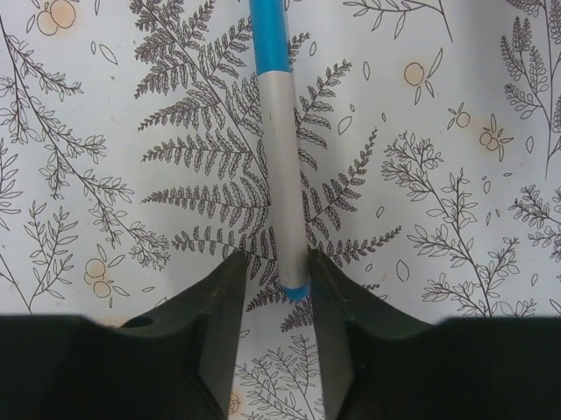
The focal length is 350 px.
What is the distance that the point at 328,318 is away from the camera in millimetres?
100

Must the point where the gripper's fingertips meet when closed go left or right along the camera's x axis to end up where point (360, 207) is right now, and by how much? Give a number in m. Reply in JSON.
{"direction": "right", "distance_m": 0.036}

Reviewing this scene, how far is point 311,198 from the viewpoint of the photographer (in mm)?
147

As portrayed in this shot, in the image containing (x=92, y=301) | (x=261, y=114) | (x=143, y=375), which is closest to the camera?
(x=143, y=375)

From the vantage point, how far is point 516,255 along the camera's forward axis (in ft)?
0.50

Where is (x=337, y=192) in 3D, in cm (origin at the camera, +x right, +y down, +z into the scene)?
(2.4, -0.9, 14.6)

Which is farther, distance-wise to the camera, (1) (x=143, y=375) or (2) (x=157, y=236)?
(2) (x=157, y=236)

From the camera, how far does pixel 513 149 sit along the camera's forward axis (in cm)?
14.2

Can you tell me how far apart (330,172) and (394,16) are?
6.5cm

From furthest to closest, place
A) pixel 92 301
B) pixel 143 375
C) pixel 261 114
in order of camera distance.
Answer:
pixel 92 301 > pixel 261 114 > pixel 143 375

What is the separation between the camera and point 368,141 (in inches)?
5.58

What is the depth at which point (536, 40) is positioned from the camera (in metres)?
0.13

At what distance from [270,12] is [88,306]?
14.9cm

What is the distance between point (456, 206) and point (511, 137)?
0.04 m

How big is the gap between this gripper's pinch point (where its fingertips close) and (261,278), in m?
0.01

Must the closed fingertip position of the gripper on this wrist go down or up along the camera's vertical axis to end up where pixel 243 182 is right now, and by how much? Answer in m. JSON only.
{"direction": "up", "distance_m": 0.032}

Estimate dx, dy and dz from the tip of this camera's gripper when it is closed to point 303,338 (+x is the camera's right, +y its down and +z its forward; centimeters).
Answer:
(1.2, 3.9, 1.3)

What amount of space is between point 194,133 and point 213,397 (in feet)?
0.33

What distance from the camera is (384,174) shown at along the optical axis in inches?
5.69

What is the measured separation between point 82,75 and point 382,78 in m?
0.12

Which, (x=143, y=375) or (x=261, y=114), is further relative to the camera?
(x=261, y=114)

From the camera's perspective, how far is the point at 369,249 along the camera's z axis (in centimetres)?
15.2

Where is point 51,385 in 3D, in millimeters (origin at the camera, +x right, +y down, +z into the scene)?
(-21, 16, 31)

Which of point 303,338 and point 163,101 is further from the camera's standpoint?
point 303,338

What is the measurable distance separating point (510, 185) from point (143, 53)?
161 mm

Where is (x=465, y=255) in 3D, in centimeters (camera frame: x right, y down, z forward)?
(8.2, 1.8, 15.2)

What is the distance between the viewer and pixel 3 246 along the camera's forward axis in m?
0.15
